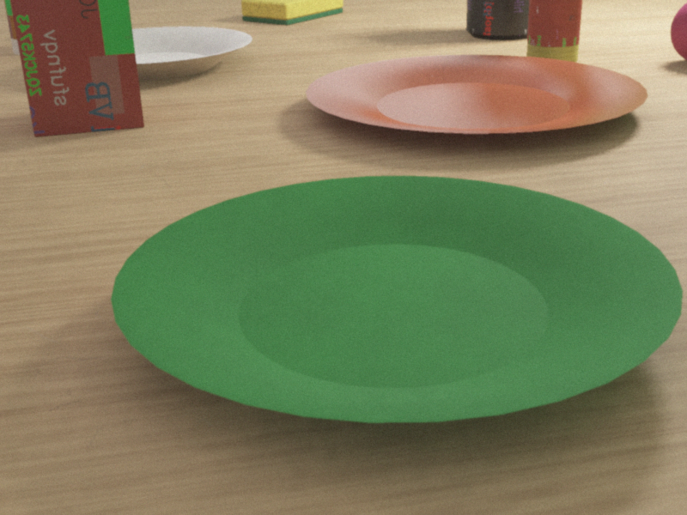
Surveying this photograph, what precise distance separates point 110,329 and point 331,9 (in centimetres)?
78.6

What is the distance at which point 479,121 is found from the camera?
577 mm

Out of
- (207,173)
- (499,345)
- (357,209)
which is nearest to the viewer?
(499,345)

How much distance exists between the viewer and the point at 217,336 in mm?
309

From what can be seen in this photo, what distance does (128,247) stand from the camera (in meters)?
0.407

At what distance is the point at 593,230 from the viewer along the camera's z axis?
363 mm

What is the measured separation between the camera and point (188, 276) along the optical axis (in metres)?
0.345

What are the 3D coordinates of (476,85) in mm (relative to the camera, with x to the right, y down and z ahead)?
(103, -134, 672)

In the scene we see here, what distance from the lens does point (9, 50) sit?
89.2 cm

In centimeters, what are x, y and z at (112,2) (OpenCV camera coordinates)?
(-15.1, -16.7, 56.3)

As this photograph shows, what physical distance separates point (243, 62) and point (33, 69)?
0.265 m

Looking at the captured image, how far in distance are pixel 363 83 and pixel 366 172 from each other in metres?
0.181

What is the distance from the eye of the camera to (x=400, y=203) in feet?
1.344

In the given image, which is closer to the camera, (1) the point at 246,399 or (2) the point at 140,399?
(1) the point at 246,399

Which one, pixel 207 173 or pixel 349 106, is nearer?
pixel 207 173

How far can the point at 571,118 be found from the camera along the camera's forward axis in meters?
0.555

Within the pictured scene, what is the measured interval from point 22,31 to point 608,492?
474 millimetres
